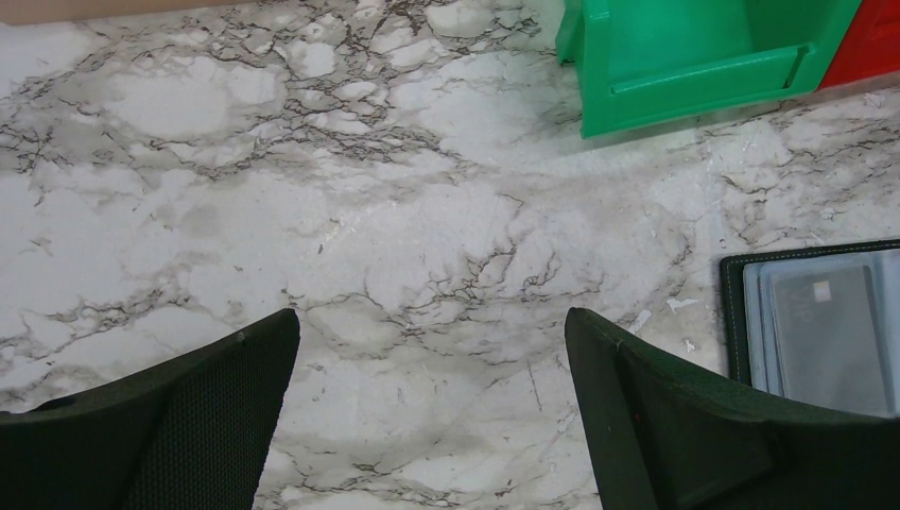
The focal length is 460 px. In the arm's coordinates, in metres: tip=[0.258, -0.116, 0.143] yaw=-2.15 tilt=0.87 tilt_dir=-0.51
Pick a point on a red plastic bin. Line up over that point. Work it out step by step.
Red plastic bin: at (867, 57)
Spot straight below the gripper: (458, 289)
Error right in the picture ≈ 0.203 m
Error up in the picture ≈ 0.117 m
Picture right, in the arm's axes = (cos(yaw), sin(yaw)) = (cos(-2.15), sin(-2.15)) = (-0.547, -0.837)
Picture up, in the arm's axes = (-sin(yaw), cos(yaw)) = (0.837, -0.547)
Move = error right · picture right + error up · picture up = 0.203 · (-0.547, -0.837) + 0.117 · (0.837, -0.547) = (-0.013, -0.234) m
New position = tip + move = (0.258, -0.116) + (-0.013, -0.234) = (0.245, -0.350) m
Distance to move = √((-0.013)² + (-0.234)²) = 0.234 m
Lined up already (within 0.02 m)? 0.234 ≥ 0.02, so no
